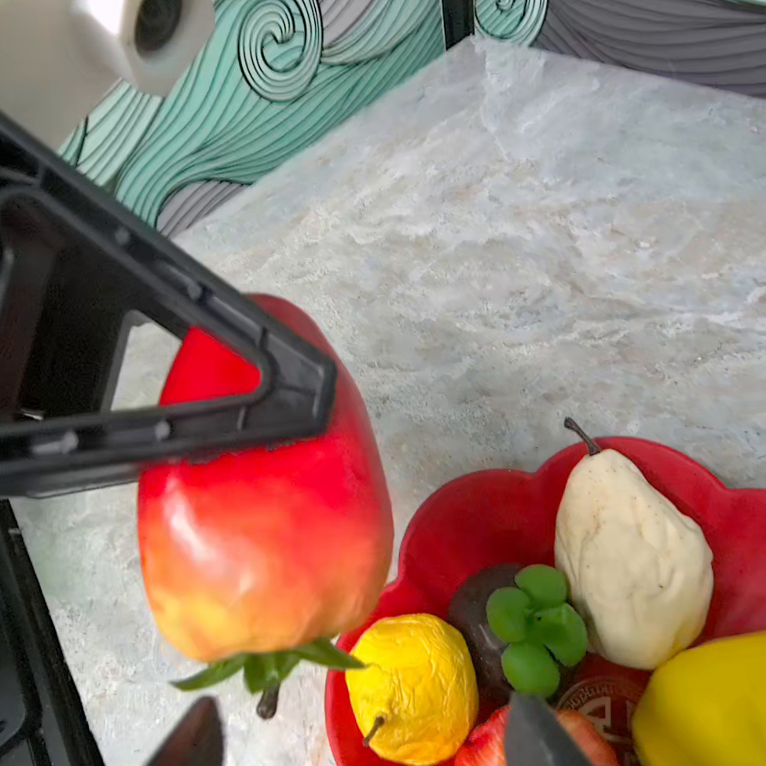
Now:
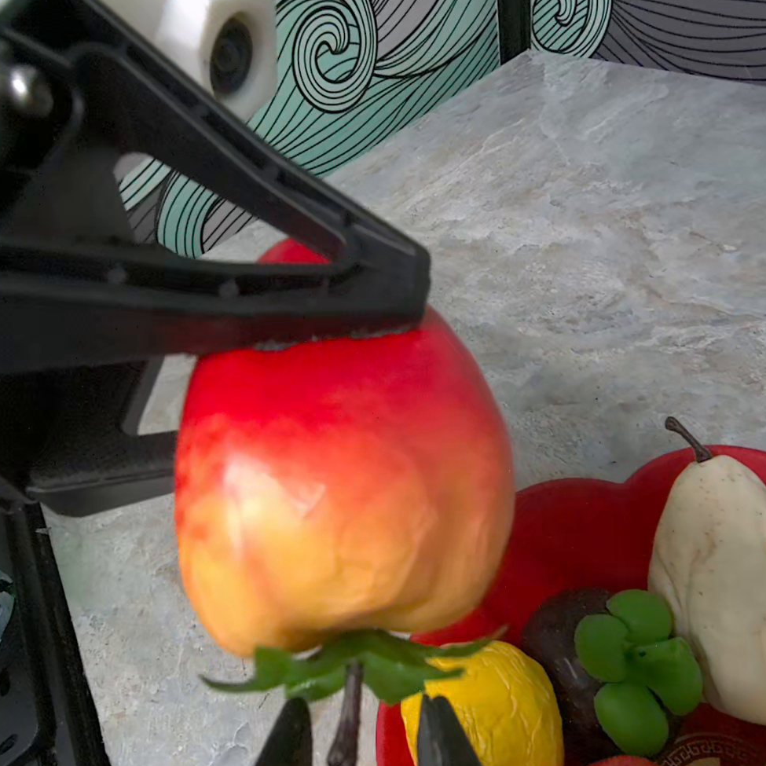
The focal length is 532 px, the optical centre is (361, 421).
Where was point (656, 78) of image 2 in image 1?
[589, 71]
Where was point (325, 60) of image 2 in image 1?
[271, 49]
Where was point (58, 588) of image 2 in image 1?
[34, 585]
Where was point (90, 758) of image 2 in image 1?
[76, 736]
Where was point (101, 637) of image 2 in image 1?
[79, 627]
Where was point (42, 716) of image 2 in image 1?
[29, 702]
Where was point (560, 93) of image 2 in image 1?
[500, 84]
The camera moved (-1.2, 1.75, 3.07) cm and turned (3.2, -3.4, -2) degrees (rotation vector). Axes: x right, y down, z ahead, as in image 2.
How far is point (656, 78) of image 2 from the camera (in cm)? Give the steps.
In image 1: (589, 71)
Lens distortion: small, but non-square pixels can throw off triangulation
Depth by eye ≈ 55.2 cm
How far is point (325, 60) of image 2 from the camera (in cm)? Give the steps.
In image 1: (271, 49)
Lens distortion: small, but non-square pixels can throw off triangulation
Depth by eye ≈ 59.5 cm
